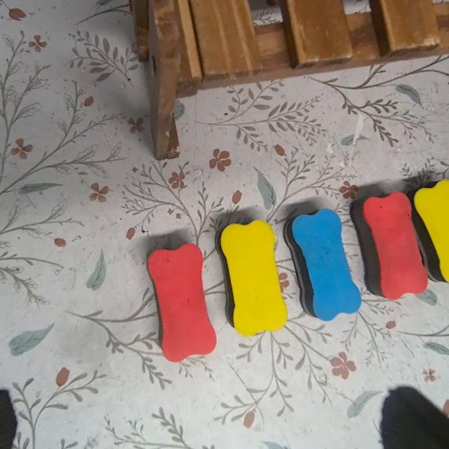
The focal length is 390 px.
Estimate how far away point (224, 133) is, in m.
0.300
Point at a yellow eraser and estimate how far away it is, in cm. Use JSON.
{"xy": [248, 242], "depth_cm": 27.2}
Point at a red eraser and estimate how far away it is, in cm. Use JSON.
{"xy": [174, 265], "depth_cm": 26.4}
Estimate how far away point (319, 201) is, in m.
0.302
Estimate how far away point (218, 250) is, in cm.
28.7
